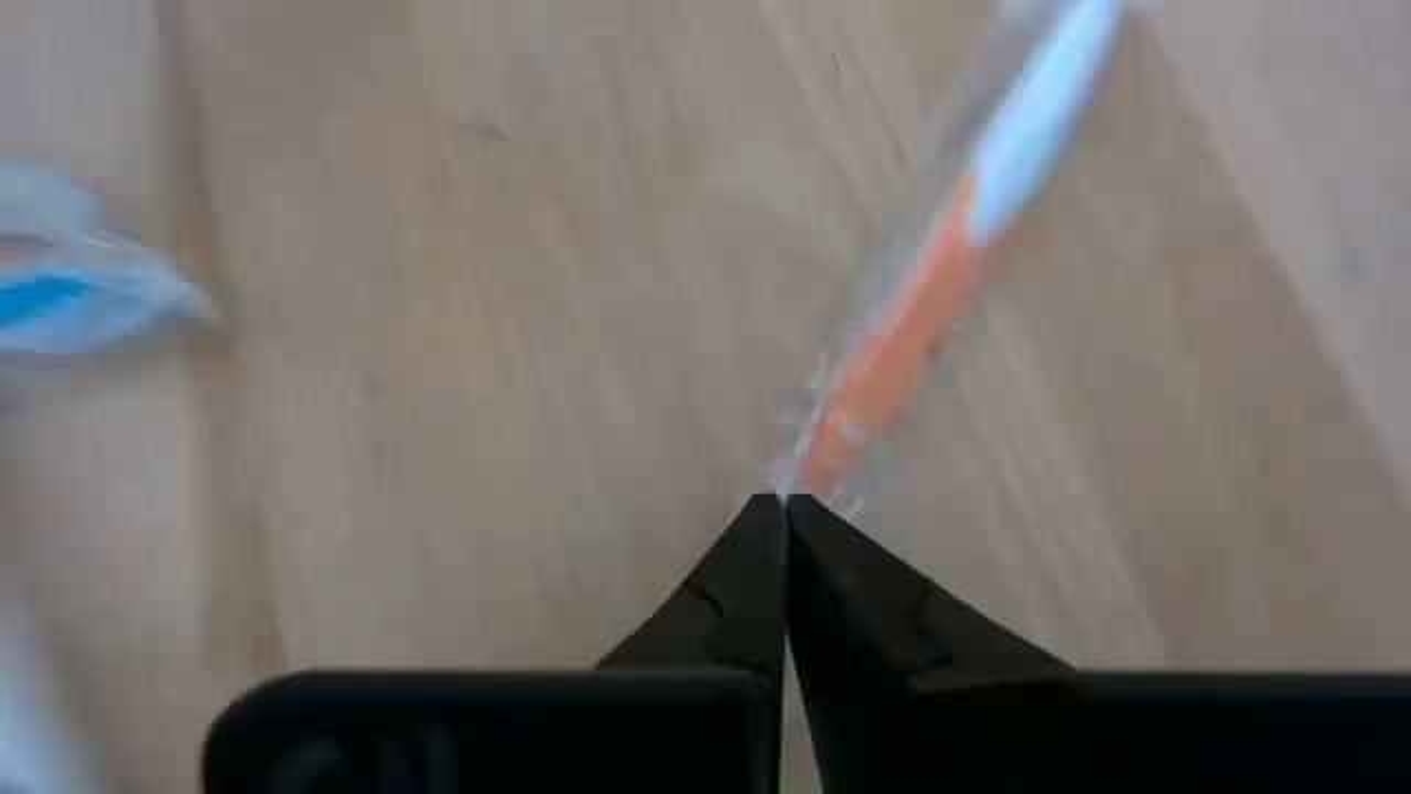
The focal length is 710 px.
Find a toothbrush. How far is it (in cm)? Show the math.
Position in the image: (1017, 151)
Endpoints: (930, 230), (982, 263)
Size in pixels = √((982 - 930)² + (263 - 230)²) = 62 px
Actual size ≈ 1.1 cm
Distance = focal length × actual size / size in pixels = 710 × 1.1 / 62 = 12.6 cm
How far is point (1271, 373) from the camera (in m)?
0.122
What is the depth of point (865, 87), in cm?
13.9
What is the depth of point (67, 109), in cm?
14.7
